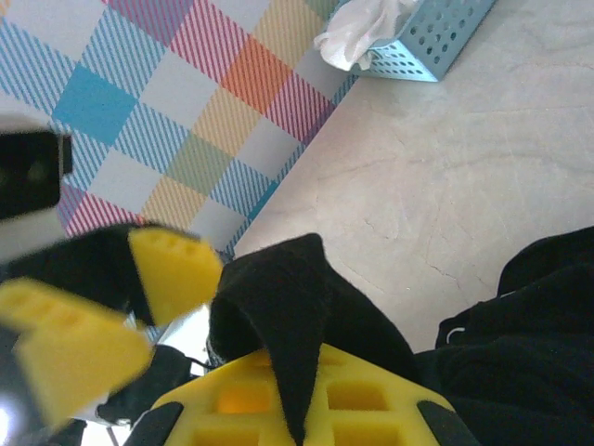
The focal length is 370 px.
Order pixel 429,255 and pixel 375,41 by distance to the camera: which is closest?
pixel 429,255
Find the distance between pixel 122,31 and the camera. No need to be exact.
around 50 centimeters
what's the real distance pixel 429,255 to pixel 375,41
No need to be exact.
around 24 centimeters
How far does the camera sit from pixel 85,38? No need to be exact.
around 49 centimeters
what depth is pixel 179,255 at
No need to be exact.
around 19 centimeters
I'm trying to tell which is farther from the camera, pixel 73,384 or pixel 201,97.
pixel 201,97
